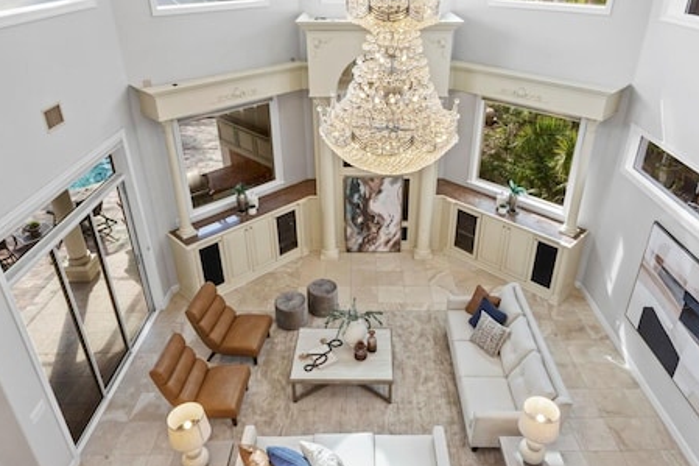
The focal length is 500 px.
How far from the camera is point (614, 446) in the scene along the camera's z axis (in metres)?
5.95

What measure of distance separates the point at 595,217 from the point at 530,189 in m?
1.23

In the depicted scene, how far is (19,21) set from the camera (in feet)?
15.7

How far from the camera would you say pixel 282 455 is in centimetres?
501

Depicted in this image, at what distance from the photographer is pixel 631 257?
22.8ft

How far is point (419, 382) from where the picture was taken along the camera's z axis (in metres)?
6.87

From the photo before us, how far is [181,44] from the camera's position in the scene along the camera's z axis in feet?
23.0

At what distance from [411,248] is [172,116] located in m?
4.94

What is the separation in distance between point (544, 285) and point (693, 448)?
3.16 metres

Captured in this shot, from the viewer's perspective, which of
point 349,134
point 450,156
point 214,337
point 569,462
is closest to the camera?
point 349,134

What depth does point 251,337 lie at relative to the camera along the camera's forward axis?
715cm

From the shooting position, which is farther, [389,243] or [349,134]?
[389,243]

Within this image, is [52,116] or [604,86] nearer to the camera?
[52,116]

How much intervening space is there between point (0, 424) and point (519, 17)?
26.7 ft

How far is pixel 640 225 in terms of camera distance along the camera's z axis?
22.0 feet

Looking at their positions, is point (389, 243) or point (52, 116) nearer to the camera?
point (52, 116)

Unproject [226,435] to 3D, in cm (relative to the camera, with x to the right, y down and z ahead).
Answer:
(-148, 244, 621)

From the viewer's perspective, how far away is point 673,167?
6.11m

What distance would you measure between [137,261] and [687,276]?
741 centimetres

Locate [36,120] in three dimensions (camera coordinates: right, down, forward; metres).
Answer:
(-3.15, -1.14, 5.07)

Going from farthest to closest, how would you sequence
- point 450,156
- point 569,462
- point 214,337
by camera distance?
point 450,156 > point 214,337 > point 569,462

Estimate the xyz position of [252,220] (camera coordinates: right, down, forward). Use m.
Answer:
(-1.63, -0.22, 8.52)

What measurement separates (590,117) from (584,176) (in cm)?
105
